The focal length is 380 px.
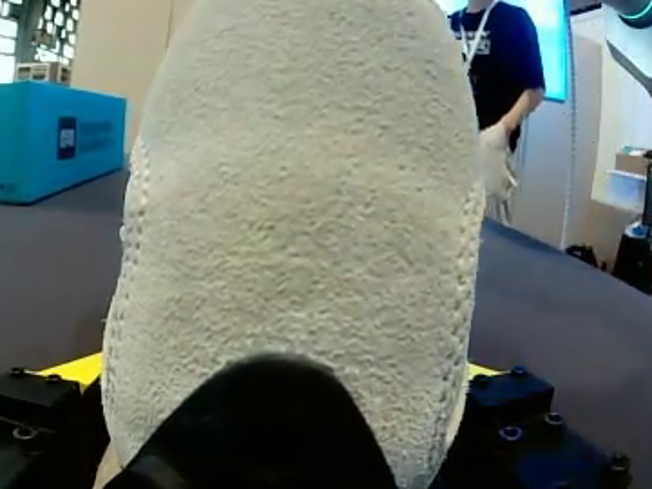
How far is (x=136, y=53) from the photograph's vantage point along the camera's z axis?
2.068 m

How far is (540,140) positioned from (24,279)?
277.0 centimetres

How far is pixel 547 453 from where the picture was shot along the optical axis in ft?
0.177

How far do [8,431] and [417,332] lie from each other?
0.076m

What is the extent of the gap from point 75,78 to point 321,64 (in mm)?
2919

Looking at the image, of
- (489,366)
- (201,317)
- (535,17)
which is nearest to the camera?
(201,317)

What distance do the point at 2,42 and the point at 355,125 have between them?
678.6cm

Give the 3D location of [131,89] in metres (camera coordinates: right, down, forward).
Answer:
(-1.268, -1.015, 2.140)

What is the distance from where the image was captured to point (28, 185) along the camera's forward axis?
32.4cm

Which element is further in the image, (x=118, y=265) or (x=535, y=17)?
(x=535, y=17)

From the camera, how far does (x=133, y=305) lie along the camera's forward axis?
0.188 ft

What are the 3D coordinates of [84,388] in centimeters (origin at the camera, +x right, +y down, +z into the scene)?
(-5.6, 3.6, 7.4)

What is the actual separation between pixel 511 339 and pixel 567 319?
0.070 metres

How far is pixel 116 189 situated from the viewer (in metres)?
0.465

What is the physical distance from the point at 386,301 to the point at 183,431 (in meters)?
0.035

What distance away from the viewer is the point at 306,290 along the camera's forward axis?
54 mm

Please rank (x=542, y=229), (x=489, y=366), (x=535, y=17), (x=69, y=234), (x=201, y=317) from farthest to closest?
(x=542, y=229) > (x=535, y=17) > (x=69, y=234) > (x=489, y=366) > (x=201, y=317)

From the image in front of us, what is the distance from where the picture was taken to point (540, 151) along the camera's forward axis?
2.293 metres

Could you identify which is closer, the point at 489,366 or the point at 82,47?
the point at 489,366

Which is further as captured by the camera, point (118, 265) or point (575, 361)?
point (118, 265)

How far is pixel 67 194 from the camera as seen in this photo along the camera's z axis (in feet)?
1.313

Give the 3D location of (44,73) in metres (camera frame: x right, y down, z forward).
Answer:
(-3.056, -1.850, 3.054)

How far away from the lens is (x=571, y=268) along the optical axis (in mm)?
354
